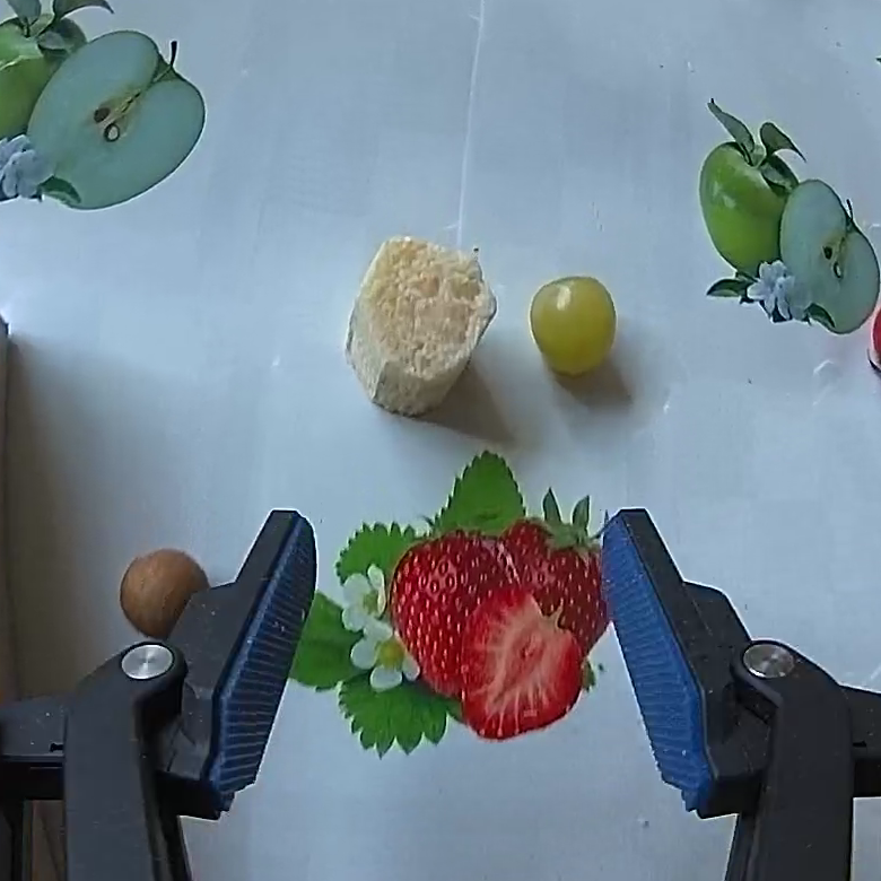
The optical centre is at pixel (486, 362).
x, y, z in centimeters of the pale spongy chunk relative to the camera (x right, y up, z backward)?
-0.9, 0.1, -15.7

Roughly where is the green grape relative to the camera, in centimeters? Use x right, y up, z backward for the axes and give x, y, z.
3.1, 0.6, -18.3

